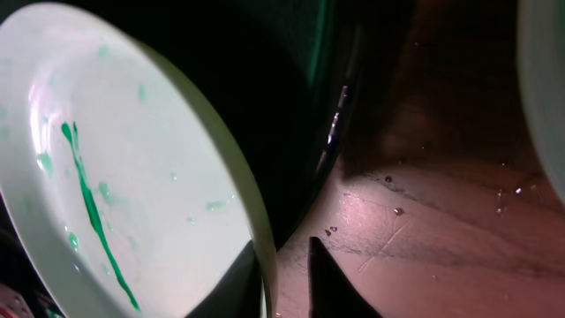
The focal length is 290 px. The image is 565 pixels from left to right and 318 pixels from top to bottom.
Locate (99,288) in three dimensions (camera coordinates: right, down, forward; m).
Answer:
(-0.121, 0.088, 0.190)

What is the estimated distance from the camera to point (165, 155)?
122mm

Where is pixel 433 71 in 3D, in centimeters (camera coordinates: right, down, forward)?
(4.3, -2.4, 7.9)

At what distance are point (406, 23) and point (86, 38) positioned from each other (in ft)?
0.389

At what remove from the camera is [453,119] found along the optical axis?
0.271 feet

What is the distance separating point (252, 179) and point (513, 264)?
91mm

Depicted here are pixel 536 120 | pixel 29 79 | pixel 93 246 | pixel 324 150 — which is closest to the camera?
pixel 536 120

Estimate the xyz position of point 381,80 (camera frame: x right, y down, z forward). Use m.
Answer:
(0.031, -0.023, 0.086)

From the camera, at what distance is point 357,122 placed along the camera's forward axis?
3.71 inches

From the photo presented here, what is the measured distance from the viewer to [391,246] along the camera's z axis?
0.110 metres

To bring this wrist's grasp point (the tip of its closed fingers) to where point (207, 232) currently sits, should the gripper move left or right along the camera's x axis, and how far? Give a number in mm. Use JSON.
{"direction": "left", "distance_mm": 32}

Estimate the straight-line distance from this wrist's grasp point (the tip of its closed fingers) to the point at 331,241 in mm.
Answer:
33

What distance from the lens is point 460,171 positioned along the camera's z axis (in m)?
0.088

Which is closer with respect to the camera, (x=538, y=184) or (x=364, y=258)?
(x=538, y=184)

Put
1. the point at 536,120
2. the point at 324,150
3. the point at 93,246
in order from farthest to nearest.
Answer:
the point at 93,246
the point at 324,150
the point at 536,120

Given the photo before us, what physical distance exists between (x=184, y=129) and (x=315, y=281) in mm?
73

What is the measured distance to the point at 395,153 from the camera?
0.093 meters

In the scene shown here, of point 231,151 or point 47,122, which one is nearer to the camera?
point 231,151

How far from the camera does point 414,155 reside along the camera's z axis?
3.60 inches

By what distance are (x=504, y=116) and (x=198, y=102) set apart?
8.9cm

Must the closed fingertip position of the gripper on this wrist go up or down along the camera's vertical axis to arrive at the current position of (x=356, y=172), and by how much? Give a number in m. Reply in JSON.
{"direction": "up", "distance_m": 0.030}

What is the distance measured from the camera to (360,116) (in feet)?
0.305

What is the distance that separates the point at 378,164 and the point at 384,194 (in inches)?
0.48

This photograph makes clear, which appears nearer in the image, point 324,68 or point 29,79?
point 324,68

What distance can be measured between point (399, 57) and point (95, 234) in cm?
18.8

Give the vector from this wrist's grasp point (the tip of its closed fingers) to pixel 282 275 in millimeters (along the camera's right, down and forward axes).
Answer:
(2, 23, 47)

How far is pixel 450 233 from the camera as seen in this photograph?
9.8 centimetres
